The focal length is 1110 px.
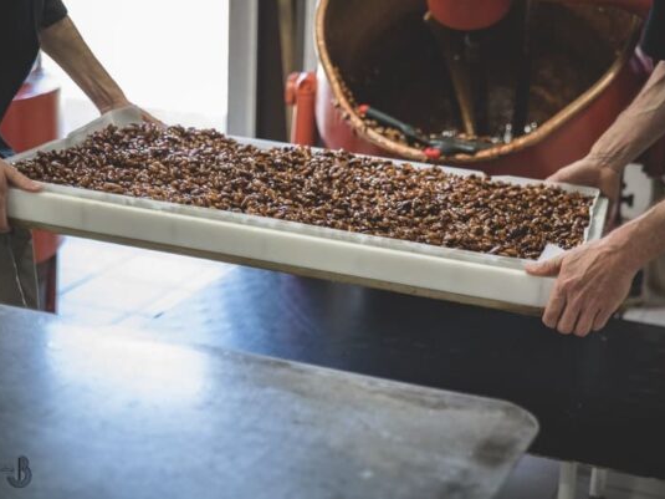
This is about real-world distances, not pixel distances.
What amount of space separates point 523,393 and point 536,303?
0.81 metres

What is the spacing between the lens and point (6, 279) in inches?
98.4

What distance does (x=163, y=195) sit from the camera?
2.17 metres

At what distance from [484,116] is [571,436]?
136 centimetres

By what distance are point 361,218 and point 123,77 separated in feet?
9.87

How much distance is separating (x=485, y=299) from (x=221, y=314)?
1188mm

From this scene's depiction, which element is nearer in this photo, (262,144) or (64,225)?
(64,225)

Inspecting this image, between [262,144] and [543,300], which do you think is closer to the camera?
[543,300]

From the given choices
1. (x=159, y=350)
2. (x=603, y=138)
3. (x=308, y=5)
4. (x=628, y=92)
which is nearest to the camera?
(x=159, y=350)

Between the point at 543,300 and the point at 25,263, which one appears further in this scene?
the point at 25,263

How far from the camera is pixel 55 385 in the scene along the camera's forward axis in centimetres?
124

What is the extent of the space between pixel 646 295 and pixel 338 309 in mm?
1605

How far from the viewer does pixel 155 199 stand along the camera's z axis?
7.07 feet

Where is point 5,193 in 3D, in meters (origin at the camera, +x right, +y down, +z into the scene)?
(-0.63, -0.11, 2.15)

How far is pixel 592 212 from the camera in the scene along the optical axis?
218cm

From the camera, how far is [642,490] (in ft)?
9.76

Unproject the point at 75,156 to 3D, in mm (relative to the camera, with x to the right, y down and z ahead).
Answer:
(-551, -200, 2380)

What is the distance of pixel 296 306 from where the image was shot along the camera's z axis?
10.0 feet

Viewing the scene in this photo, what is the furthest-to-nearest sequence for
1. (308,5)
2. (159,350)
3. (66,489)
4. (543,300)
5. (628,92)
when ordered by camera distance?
(308,5) → (628,92) → (543,300) → (159,350) → (66,489)

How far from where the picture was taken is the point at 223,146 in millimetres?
2564

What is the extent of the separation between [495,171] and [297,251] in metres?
1.11

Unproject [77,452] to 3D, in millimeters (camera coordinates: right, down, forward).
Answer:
(-256, 203, 1114)

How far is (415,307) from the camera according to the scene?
317 cm
